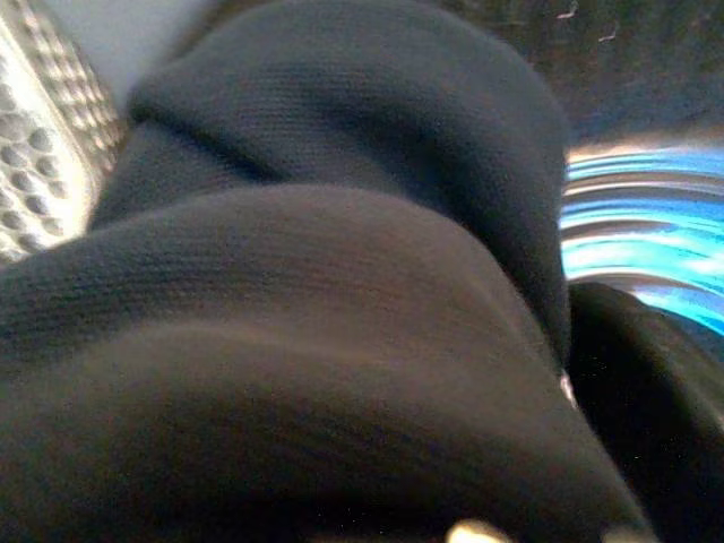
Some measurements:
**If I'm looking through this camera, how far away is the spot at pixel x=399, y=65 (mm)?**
64

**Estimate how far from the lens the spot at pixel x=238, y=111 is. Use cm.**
6.2

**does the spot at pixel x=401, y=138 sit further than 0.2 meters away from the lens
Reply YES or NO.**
NO

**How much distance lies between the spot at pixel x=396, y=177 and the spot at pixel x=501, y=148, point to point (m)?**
0.016

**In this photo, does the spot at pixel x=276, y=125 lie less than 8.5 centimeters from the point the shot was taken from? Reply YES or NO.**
YES

